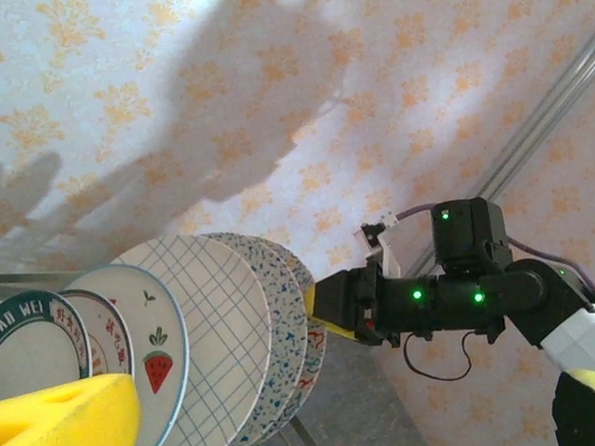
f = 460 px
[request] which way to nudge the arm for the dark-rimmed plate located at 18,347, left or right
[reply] left
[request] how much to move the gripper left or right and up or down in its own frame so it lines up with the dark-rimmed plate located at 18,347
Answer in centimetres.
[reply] left 29.1 centimetres / down 20.4 centimetres
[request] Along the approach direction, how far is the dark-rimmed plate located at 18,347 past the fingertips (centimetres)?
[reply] approximately 24.6 centimetres
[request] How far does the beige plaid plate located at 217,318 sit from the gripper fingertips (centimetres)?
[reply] approximately 40.4 centimetres
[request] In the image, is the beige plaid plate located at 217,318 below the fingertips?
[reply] no
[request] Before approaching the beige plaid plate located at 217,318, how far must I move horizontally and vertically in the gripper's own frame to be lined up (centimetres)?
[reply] left 13.0 centimetres / down 22.0 centimetres
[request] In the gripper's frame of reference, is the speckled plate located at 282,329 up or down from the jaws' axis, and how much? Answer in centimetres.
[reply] down 24.2 centimetres
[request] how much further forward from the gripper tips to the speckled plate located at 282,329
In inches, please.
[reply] approximately 12.8 inches
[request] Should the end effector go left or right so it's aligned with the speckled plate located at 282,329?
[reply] left
